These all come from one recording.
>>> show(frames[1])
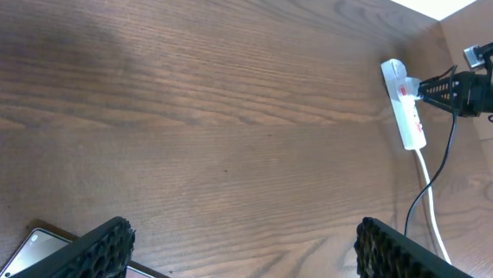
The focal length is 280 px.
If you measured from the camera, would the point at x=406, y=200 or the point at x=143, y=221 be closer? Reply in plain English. The point at x=143, y=221 is closer to the camera.
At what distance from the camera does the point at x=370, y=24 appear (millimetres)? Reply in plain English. Around 673 mm.
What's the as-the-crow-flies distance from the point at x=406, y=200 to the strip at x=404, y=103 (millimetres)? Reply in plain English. It comes to 205 mm.
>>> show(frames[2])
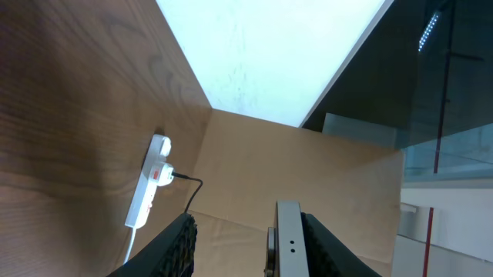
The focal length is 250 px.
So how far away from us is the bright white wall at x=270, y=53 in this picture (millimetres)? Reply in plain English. It's roughly 527 mm from the lens.
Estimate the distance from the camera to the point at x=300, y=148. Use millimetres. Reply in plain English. Maybe 962 mm.
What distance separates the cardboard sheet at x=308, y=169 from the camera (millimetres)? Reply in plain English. 940 mm.
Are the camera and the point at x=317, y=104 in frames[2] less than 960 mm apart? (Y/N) Y.
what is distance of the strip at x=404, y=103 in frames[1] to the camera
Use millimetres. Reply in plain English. Depth: 609 mm.
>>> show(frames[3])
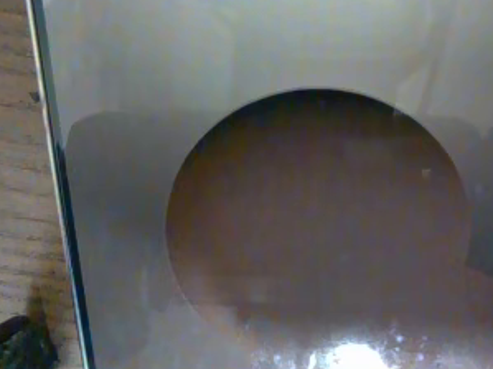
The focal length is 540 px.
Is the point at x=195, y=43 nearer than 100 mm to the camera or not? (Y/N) Y.
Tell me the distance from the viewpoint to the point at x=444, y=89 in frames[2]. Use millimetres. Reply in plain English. Roughly 702 mm from the viewpoint.
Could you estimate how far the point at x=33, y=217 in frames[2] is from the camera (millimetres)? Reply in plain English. The depth is 296 mm.
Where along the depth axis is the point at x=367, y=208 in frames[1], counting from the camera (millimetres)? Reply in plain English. It's 498 mm away.
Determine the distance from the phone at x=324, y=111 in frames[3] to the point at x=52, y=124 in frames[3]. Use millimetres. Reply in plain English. Around 42 mm.
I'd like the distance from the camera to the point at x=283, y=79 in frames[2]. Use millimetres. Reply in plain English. It's about 622 mm away.
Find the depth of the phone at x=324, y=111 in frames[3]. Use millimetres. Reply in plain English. Approximately 80 mm.
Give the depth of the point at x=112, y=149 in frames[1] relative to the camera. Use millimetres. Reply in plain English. It's about 299 mm away.
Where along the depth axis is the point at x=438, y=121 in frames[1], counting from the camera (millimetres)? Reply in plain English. I'd say 739 mm.
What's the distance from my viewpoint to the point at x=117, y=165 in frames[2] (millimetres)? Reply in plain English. About 448 mm from the camera.
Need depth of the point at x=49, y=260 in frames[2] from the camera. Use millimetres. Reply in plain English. Approximately 338 mm.
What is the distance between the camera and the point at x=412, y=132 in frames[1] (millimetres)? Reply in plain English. Roughly 600 mm from the viewpoint.
